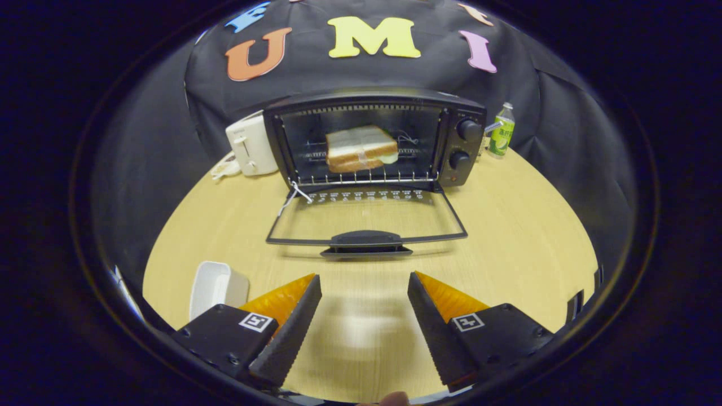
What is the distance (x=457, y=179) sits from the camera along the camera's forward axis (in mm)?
309

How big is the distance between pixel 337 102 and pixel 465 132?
0.620ft

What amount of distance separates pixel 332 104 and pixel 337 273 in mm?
253

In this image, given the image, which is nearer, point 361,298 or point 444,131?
point 361,298

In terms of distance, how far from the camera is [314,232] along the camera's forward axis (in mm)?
273

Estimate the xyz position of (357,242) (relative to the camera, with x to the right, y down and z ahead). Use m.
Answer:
(-0.010, 0.045, 0.219)

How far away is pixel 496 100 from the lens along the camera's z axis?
52.6cm

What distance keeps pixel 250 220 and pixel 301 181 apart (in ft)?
0.42

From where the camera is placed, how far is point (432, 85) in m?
0.51

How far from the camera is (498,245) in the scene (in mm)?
235

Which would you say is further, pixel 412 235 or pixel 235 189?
pixel 235 189

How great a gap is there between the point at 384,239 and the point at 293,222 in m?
0.16

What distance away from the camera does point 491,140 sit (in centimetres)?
41.4

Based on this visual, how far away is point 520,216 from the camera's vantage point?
274 millimetres

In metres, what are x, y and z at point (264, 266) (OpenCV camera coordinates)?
(-0.146, 0.093, 0.227)

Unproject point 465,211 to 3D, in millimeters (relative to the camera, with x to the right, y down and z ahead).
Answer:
(177, 1, 294)

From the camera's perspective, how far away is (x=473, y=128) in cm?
21.4

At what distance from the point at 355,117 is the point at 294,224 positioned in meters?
0.21

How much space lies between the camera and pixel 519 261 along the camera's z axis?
0.20 m

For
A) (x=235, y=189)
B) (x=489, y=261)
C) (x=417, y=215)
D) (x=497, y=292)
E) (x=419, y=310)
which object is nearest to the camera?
(x=419, y=310)

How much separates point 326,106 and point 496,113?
0.84 meters

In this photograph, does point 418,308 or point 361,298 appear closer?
point 418,308

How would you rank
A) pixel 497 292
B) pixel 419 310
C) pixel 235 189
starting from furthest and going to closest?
pixel 235 189
pixel 497 292
pixel 419 310
